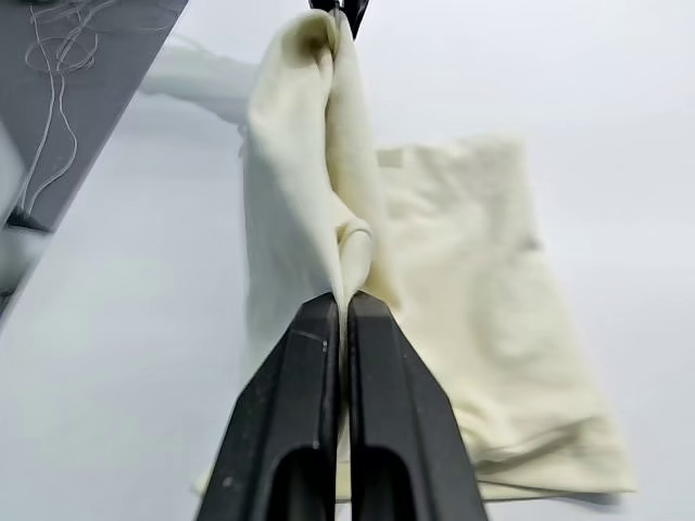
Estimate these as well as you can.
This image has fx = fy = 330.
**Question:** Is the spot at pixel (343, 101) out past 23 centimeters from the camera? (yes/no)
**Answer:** no

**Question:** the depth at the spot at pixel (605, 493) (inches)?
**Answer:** 5.8 inches

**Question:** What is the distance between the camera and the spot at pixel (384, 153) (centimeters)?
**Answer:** 25.2 centimeters

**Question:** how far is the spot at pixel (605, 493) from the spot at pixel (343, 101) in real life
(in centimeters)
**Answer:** 20.2 centimeters

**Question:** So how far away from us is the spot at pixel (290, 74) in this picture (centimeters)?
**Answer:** 12.2 centimeters

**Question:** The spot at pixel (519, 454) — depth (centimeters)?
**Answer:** 14.9 centimeters

